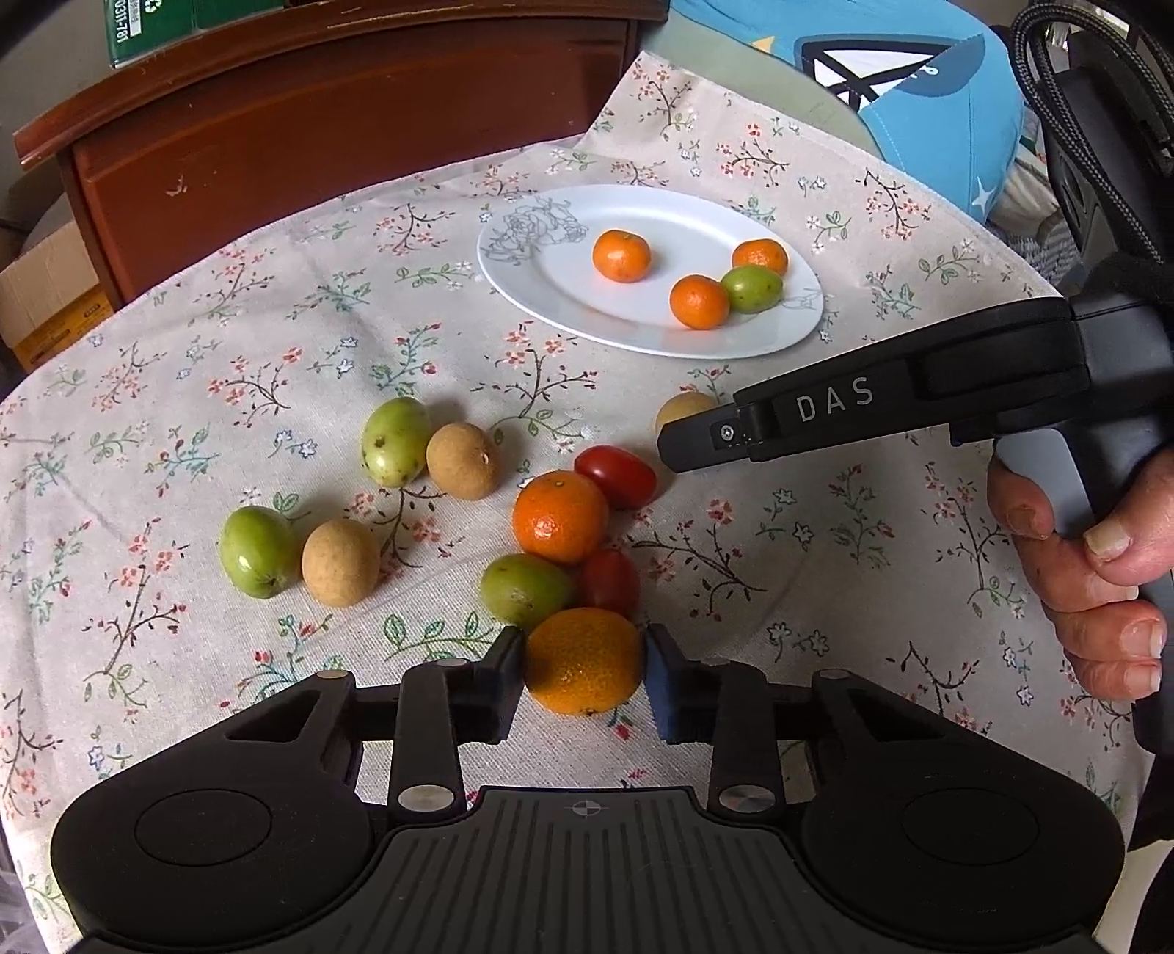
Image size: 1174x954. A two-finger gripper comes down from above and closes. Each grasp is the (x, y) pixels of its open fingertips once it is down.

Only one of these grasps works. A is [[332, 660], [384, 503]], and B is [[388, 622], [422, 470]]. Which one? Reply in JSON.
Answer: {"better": "A", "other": "slips"}

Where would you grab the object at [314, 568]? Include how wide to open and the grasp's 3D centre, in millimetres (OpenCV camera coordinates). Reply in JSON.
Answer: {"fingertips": [[320, 632], [362, 519]], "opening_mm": 45, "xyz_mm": [-85, 22, 174]}

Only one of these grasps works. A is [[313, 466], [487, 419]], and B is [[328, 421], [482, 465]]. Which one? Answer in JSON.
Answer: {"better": "A", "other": "finger_hits_object"}

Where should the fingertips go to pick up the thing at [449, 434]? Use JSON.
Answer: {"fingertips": [[409, 528], [426, 394]]}

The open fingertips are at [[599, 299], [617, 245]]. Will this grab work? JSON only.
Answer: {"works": true}

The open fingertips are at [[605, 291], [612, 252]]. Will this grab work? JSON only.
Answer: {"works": true}

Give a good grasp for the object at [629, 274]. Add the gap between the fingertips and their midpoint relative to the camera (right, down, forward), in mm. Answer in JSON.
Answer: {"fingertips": [[578, 255], [659, 291]], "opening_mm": 57, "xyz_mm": [16, -133, 291]}

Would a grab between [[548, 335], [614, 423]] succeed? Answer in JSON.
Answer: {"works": false, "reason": "finger_hits_object"}

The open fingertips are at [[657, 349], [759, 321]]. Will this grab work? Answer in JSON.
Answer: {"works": false, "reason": "too_narrow"}

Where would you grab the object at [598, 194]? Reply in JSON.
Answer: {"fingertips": [[660, 295], [706, 387]]}

